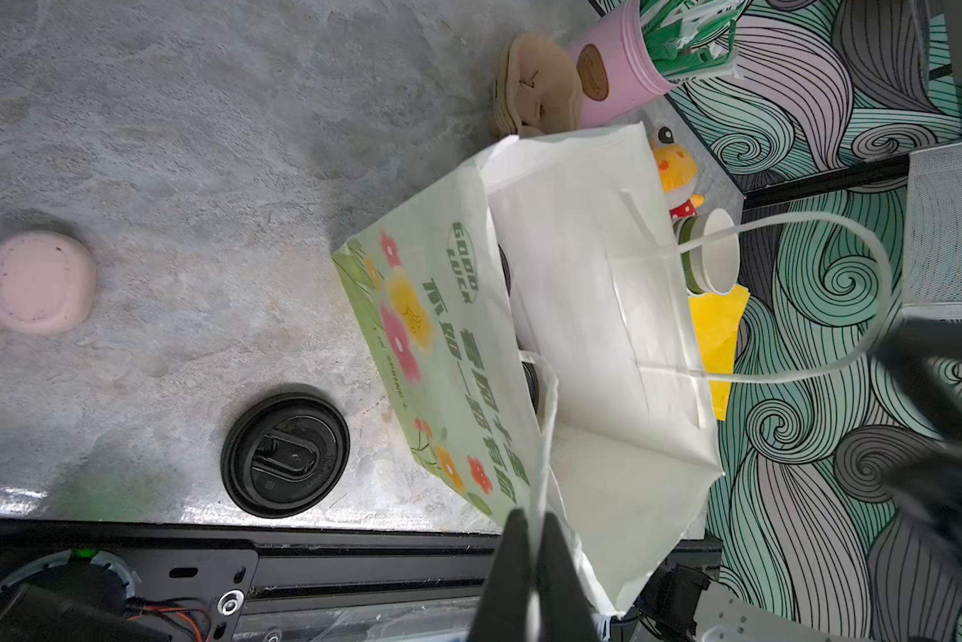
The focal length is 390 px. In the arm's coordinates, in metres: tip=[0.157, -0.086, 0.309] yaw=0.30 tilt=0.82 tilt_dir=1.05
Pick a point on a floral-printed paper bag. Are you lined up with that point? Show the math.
Floral-printed paper bag: pixel (420, 272)
Where the gripper would land if lowered straight down: (303, 387)
Gap right in the picture ≈ 0.024 m
Gap up in the picture ≈ 0.073 m
Picture right, in the arm's axes = (cos(yaw), sin(yaw)) = (cos(0.30), sin(0.30)) = (0.955, 0.296)
Picture up, in the arm's axes = (-sin(yaw), cos(yaw)) = (-0.296, 0.955)
Move = gap right × picture right + gap up × picture up = 0.024 × (0.955, 0.296) + 0.073 × (-0.296, 0.955) = (0.001, 0.077) m
Goal = tip + move = (0.157, -0.086) + (0.001, 0.077) = (0.158, -0.009) m
Distance to move = √(0.001² + 0.077²) = 0.077 m
Lined up (within 0.02 m)? 0.077 ≥ 0.02, so no
